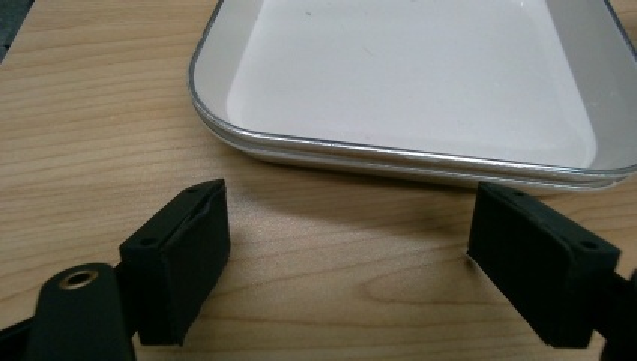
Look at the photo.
Question: What's the distance to the spot at <472, 143> from the camera position?
[1] 1 inch [2] 5 inches [3] 2 inches
Answer: [2] 5 inches

Question: Which is more close to camera, the spot at <266, 148> or the spot at <48, 44>?
[1] the spot at <48, 44> [2] the spot at <266, 148>
Answer: [2] the spot at <266, 148>

Question: 7 inches — is the spot at <431, 229> closer than that to the camera?
[1] No [2] Yes
Answer: [2] Yes

Question: Is the spot at <74, 149> at a shallower depth than the spot at <199, 35>?
[1] No [2] Yes
Answer: [2] Yes

Question: Less than 6.3 inches between the lens and the spot at <271, 143>?
[1] No [2] Yes
Answer: [2] Yes

Question: Estimate the true distance between the spot at <472, 143> and the spot at <74, 149>.
[1] 11 inches [2] 38 inches [3] 20 inches [4] 6 inches
Answer: [4] 6 inches

Question: Compute the norm of the vector from the spot at <199, 35> to the spot at <266, 148>.
[1] 1 inch [2] 6 inches [3] 3 inches [4] 2 inches
Answer: [3] 3 inches

